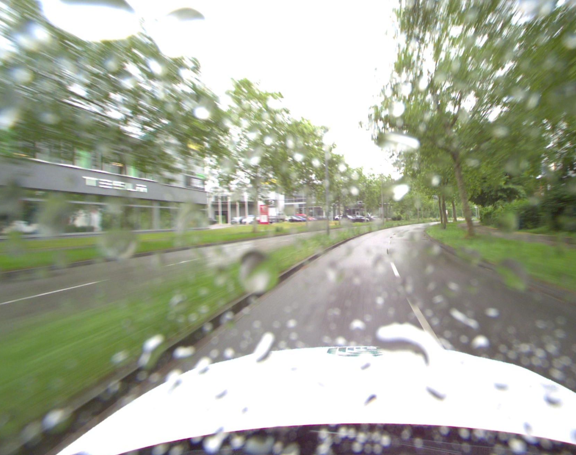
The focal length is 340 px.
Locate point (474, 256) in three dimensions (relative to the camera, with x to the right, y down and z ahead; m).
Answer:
(7.05, 1.11, 11.65)

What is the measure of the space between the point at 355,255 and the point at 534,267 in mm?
7886

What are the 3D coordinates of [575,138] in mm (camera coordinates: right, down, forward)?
(22575, -6945, 22523)

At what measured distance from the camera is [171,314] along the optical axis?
181 inches

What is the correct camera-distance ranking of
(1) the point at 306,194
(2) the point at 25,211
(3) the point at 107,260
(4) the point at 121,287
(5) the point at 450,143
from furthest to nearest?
(2) the point at 25,211 → (1) the point at 306,194 → (5) the point at 450,143 → (3) the point at 107,260 → (4) the point at 121,287

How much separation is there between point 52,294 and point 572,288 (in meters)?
11.0

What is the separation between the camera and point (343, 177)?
57.0 meters

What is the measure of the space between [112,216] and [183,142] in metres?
16.5

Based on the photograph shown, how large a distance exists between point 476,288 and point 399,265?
4.16 m

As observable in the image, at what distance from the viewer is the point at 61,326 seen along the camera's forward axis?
13.4 feet

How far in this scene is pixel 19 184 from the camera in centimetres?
2307

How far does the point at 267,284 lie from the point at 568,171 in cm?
3248

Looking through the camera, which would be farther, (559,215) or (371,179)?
(371,179)

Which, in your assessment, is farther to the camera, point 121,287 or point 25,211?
point 25,211

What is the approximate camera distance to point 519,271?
26.0 feet

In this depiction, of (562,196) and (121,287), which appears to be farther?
(562,196)

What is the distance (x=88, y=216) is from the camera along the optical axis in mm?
27821

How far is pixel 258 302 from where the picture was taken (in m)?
6.69

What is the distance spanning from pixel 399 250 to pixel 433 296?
1072 centimetres

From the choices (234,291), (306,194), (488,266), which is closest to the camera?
(234,291)

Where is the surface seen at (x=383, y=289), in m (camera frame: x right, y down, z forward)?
(2.20, 1.38, 7.34)

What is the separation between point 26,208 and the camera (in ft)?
208

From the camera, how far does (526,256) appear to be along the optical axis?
10.2 metres
